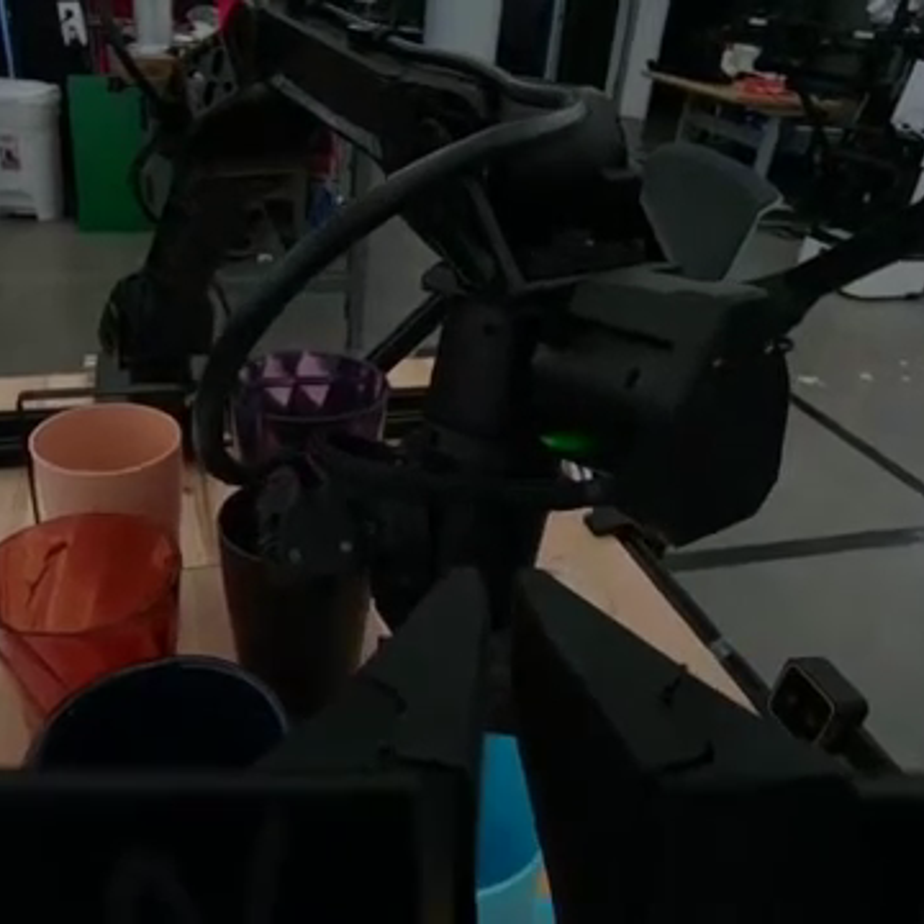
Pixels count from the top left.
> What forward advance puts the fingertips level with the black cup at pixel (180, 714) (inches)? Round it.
8 in more.
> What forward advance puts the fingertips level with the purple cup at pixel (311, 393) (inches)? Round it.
15 in more.
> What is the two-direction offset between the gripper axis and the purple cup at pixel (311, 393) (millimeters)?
Move 83 mm to the left and 70 mm down.
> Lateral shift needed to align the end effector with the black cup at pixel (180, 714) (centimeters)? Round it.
12 cm to the left, approximately.
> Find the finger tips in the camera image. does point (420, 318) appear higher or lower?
In the camera image, point (420, 318) appears higher than the finger tips.
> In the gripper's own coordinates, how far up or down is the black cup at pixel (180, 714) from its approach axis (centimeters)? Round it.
The up/down move of the end effector in its own frame that lines it up with the black cup at pixel (180, 714) is 17 cm down.
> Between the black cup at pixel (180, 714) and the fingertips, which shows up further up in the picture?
The fingertips are further up in the picture.
